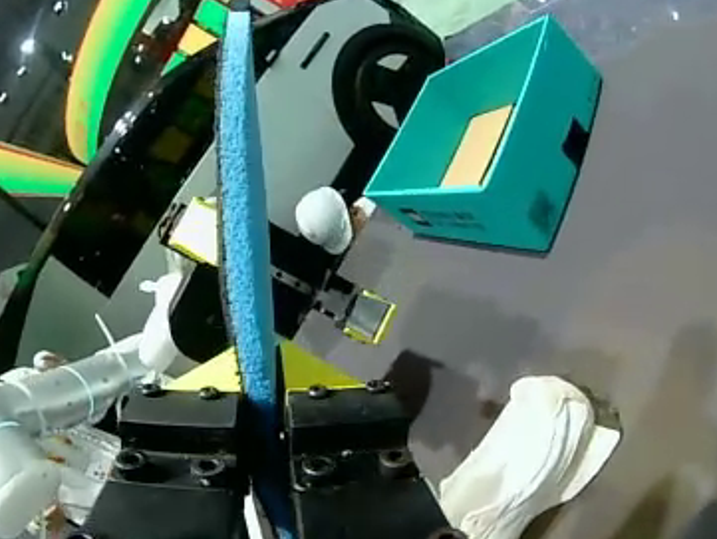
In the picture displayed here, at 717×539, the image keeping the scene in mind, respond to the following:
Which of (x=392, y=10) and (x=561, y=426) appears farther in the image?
(x=392, y=10)

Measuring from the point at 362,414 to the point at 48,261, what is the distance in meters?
2.951

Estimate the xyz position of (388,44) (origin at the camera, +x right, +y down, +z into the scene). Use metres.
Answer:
(0.279, -1.609, 2.775)

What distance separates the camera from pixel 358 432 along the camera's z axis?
0.087m

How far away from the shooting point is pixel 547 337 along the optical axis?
1.476 feet

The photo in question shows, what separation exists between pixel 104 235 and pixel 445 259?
7.994 feet

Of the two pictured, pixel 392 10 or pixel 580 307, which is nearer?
pixel 580 307

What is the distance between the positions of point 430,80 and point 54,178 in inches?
284.85

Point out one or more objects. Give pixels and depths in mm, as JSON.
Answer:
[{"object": "insole", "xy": [245, 193], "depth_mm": 91}, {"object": "shoe", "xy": [523, 472], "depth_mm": 287}]

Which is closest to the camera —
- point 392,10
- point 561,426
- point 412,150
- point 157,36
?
point 561,426

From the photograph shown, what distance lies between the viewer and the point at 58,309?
7.445 feet

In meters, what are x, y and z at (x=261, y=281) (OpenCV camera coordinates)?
(-0.022, 0.003, 0.094)

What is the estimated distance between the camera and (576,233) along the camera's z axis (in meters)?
0.482

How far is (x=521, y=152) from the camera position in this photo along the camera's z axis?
18.57 inches

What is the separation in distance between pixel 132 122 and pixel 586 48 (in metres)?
2.636

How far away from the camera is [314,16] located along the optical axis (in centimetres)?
255.4

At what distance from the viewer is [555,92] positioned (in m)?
0.489

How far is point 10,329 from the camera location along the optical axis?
2181 millimetres
